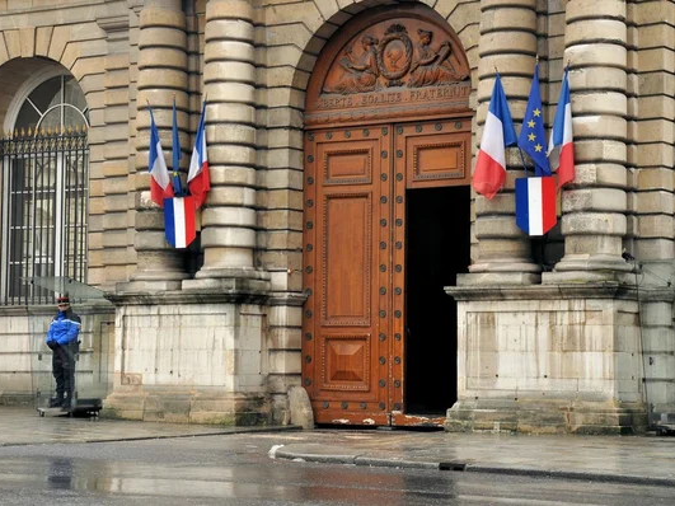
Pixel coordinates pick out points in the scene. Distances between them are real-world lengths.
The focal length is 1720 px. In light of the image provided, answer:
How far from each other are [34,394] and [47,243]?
338 centimetres

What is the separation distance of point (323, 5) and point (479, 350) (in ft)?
23.7

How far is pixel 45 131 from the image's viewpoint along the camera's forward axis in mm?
37109

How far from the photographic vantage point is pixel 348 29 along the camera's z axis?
3114 cm

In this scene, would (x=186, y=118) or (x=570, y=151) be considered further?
(x=186, y=118)

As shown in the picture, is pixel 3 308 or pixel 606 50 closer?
pixel 606 50

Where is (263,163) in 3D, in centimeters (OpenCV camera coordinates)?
(-133, -162, 3109)

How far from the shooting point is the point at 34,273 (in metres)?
36.9

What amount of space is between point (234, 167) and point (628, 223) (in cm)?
727

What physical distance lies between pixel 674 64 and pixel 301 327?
8145mm

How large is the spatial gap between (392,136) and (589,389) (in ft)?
21.0

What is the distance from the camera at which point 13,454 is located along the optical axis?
22474 millimetres

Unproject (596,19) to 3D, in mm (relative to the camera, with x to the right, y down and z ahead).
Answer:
(4059, -3651, 26964)

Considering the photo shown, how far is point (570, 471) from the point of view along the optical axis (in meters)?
19.9

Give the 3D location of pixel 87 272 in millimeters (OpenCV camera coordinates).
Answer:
(-5190, 408, 35674)

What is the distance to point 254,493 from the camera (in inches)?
678

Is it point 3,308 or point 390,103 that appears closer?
point 390,103

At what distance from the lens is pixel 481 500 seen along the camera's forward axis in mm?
16832

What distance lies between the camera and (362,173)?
30.6m

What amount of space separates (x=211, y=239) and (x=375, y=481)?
39.1 ft

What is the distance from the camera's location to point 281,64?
3112 cm
